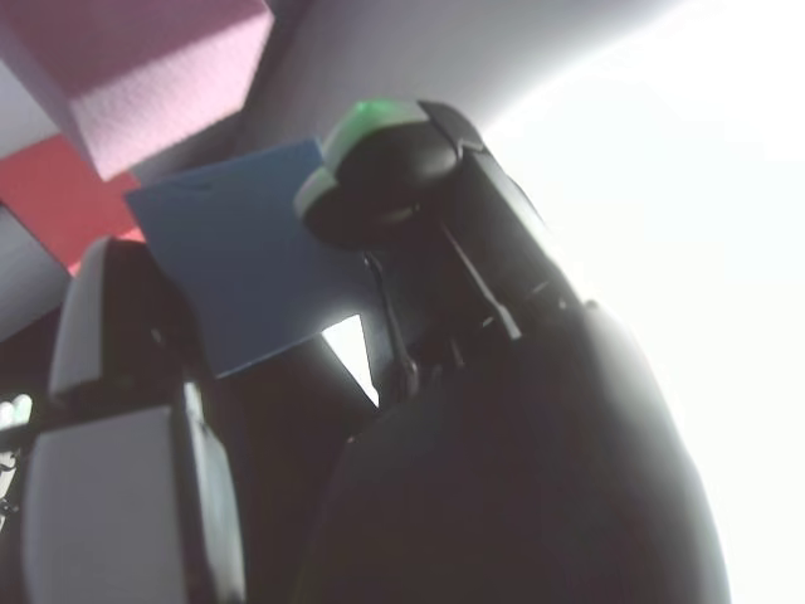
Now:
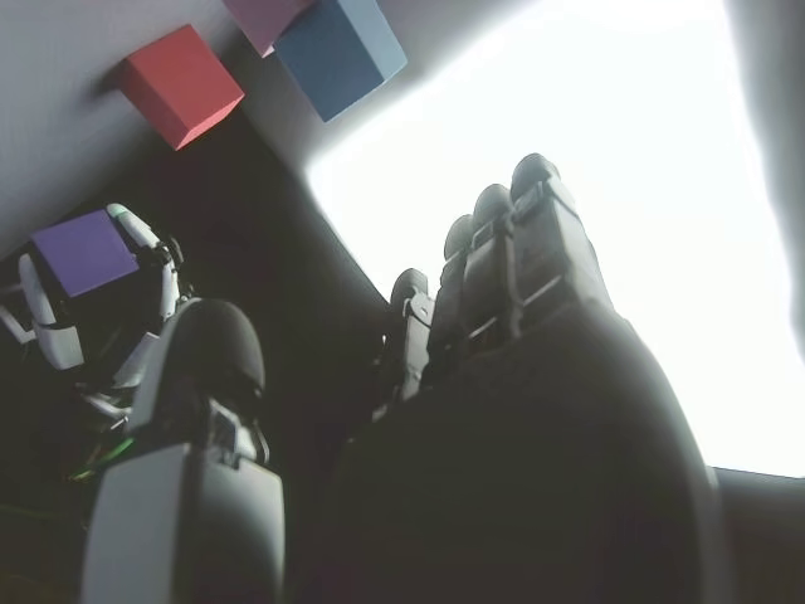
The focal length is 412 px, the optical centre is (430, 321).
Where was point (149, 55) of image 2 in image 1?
[12, 169]
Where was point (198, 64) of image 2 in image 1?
[92, 177]
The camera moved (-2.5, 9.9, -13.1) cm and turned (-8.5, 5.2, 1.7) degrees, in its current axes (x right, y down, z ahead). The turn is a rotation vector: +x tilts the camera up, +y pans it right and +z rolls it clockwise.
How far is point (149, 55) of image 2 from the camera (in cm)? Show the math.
Match in image 1: (12, 169)
Lens distortion: too large to triangulate
Depth ≈ 30.2 cm
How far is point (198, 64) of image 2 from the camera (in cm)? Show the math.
Match in image 1: (92, 177)
Lens distortion: small
With the camera's turn undone = (92, 177) rotated by (8.5, -5.2, -1.7) degrees = (-9, 100)
Disparity in x = -9 - 198 = -207 px
Pixels from centre = -9 - 430 = -439 px
Depth = (focal length × move right - pixels from centre × move ahead) / disparity = (412 × (-2.5) - (-439) × (-13.1)) / (-207) = (-1030 - 5750.9) / (-207) = -6780.9 / (-207) = 32.8 cm
